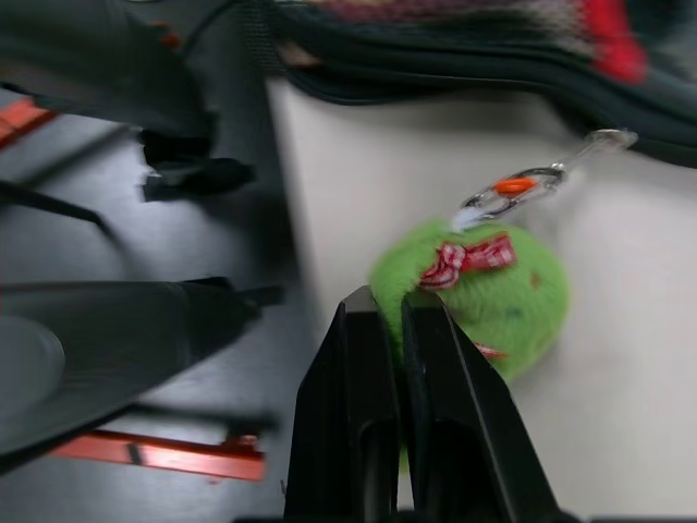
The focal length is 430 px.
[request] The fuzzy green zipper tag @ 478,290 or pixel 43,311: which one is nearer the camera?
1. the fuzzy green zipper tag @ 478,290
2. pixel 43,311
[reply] 1. the fuzzy green zipper tag @ 478,290
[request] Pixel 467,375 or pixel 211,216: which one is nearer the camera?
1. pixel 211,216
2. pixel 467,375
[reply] 2. pixel 467,375
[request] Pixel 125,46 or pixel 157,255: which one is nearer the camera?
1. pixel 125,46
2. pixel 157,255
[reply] 1. pixel 125,46
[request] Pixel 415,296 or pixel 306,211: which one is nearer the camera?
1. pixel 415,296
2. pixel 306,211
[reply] 1. pixel 415,296
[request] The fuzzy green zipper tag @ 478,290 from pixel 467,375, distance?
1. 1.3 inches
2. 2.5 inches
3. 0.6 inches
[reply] 1. 1.3 inches
